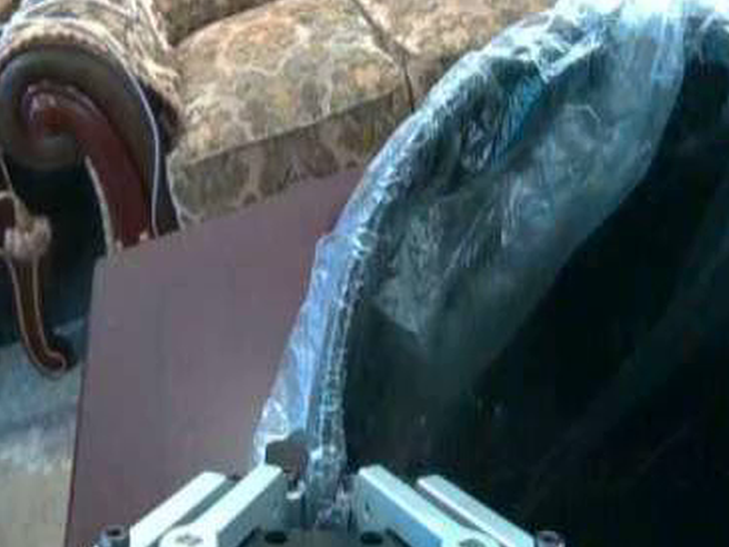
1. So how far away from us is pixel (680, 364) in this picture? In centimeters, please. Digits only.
27.5
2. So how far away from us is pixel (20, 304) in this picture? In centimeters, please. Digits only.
147.6
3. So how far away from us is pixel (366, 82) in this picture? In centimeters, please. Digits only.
138.8
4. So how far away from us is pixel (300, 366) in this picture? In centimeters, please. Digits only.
19.5
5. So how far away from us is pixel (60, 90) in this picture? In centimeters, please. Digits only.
122.9
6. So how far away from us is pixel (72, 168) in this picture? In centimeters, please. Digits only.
133.9
